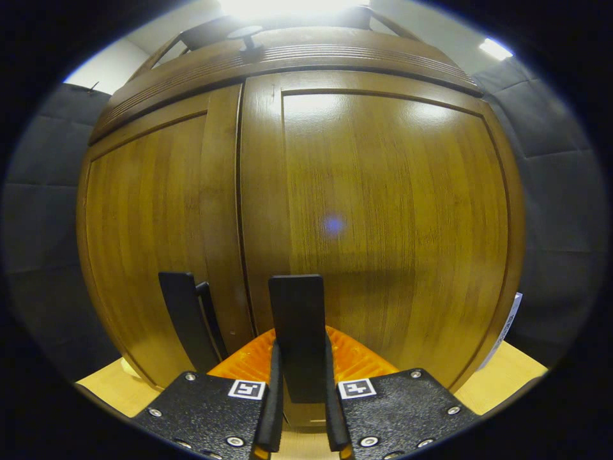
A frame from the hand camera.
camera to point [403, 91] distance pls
Somewhere near 16.3 centimetres.
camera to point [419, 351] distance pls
Somewhere near 17.4 centimetres.
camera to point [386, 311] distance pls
Somewhere near 17.2 centimetres.
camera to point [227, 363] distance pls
Somewhere near 8.3 centimetres.
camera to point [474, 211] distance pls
Somewhere near 16.4 centimetres.
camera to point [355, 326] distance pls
Somewhere near 17.3 centimetres.
